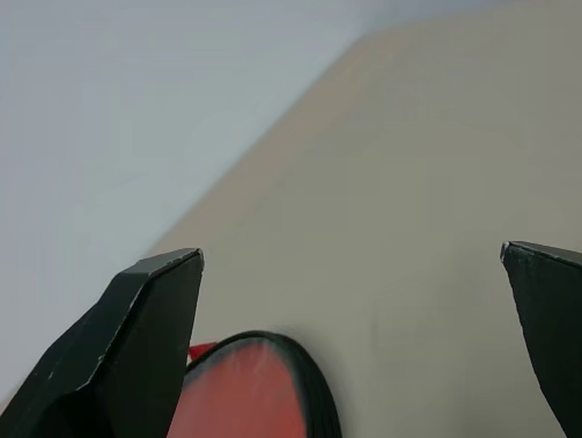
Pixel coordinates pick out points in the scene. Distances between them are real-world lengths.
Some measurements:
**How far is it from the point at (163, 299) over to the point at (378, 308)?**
17.2 centimeters

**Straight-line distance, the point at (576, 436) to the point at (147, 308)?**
7.5 centimeters

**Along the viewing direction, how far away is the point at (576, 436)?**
7.7 centimeters

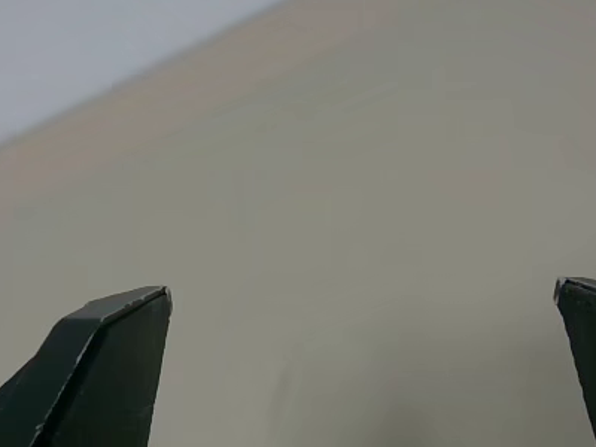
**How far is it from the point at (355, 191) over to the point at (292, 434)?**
13.1 centimeters

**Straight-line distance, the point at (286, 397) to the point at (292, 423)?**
1.2 centimeters

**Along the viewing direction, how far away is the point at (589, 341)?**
9.3 centimeters

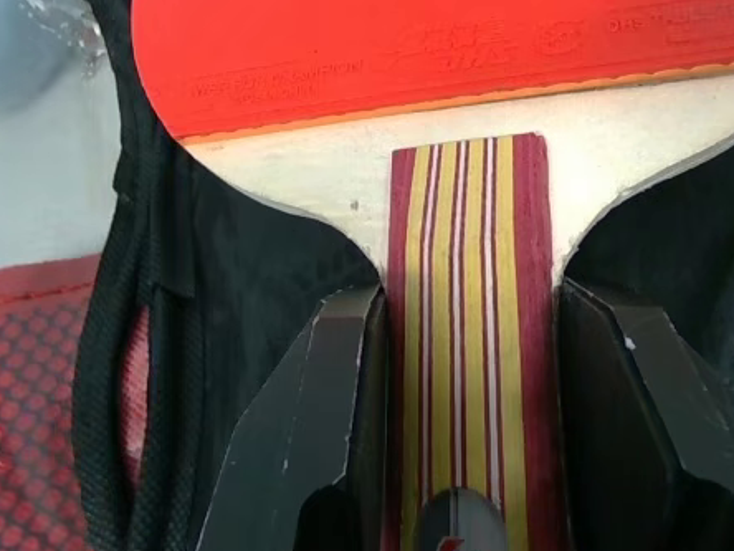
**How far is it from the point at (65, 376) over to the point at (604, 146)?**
10.9 centimeters

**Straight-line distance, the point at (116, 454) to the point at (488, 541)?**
7.5 centimeters

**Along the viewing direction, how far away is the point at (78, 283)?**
14.1 centimeters

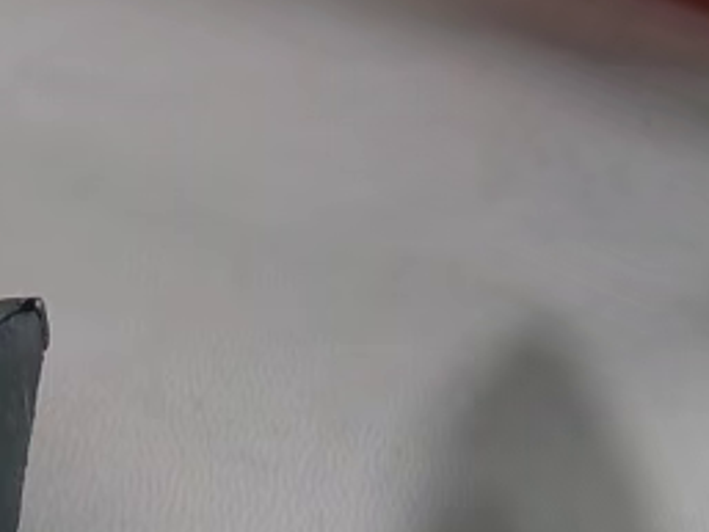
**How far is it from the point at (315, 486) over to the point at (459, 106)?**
6.8 centimeters

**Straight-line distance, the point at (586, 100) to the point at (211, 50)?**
6.0 centimeters

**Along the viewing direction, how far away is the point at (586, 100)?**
17.0 centimeters

